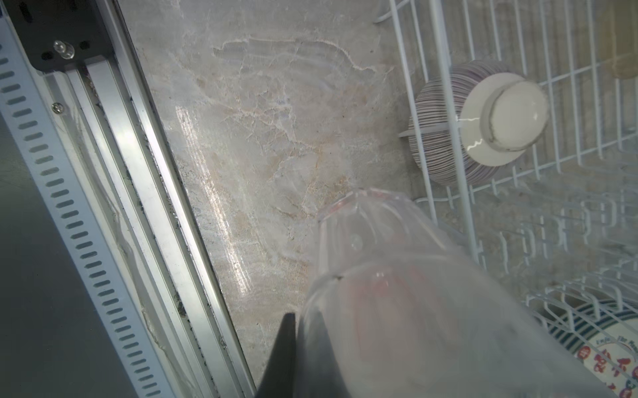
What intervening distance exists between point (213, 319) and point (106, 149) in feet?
0.690

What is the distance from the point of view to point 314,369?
0.065 meters

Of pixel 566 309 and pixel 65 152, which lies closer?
pixel 65 152

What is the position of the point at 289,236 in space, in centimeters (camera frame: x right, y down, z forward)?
(-1.5, 4.1, 25.7)

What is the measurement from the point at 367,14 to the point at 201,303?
0.347 metres

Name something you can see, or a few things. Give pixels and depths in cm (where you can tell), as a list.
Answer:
- clear tumbler [379, 275]
- striped bowl [483, 120]: 17.4 cm

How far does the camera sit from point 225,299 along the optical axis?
10.32 inches

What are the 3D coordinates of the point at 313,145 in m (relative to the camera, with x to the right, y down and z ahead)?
(0.012, -0.054, 0.244)

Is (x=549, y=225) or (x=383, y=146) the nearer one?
(x=383, y=146)

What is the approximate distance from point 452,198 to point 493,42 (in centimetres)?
16.3

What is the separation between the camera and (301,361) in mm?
69

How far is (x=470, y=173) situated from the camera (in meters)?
0.200

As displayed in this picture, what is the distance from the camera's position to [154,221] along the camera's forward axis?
0.242 meters

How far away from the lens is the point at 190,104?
227mm

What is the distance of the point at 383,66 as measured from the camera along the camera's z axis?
23.7 centimetres

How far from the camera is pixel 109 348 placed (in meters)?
0.257

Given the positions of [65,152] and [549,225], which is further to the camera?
[549,225]

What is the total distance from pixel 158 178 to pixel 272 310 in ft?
0.630
